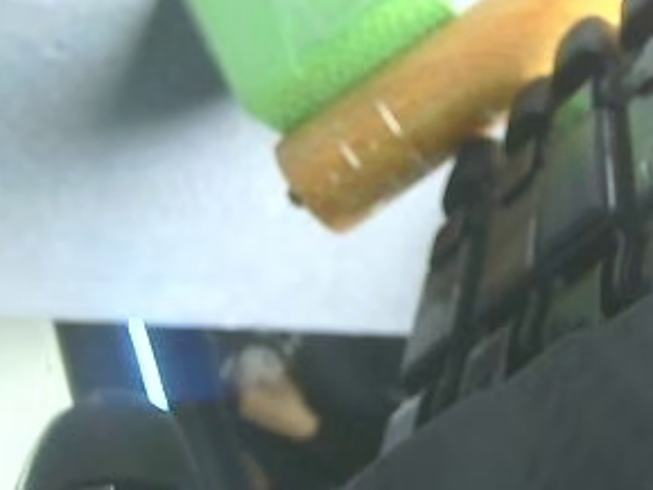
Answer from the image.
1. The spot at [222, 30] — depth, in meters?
It's about 0.204 m away.
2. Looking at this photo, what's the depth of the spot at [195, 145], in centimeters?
About 28.5 cm.
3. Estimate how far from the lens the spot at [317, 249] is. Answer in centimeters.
37.2 cm or so.
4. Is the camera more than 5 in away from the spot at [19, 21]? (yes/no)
yes
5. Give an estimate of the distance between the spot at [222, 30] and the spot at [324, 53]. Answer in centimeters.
3.4 cm
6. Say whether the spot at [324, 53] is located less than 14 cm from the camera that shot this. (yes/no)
no
